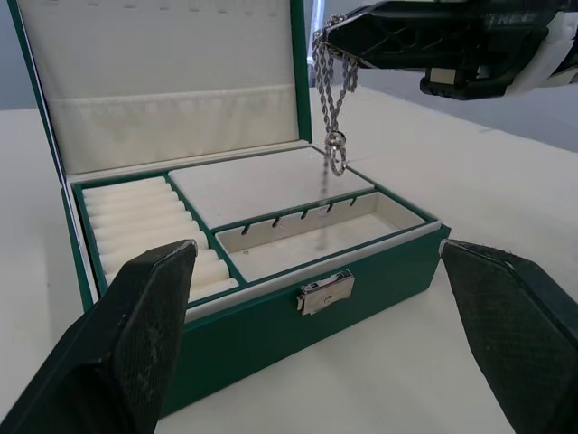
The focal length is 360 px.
Question: Is the surface at x=294, y=233 less than 14 cm from the camera? Write 1 for yes and 0 for no.
Answer: 0

Question: How far back from the lens is the small metal clasp @ x=325, y=292? In centimetres, please. Digits only.
Answer: 19.0

Question: am i right that the surface at x=244, y=345 is further from camera than the surface at x=61, y=129
Write 1 for yes and 0 for no.
Answer: 0

Question: What margin of depth does the surface at x=373, y=193 have over the surface at x=542, y=324? In centimetres, please. Digits only.
Answer: 22.0

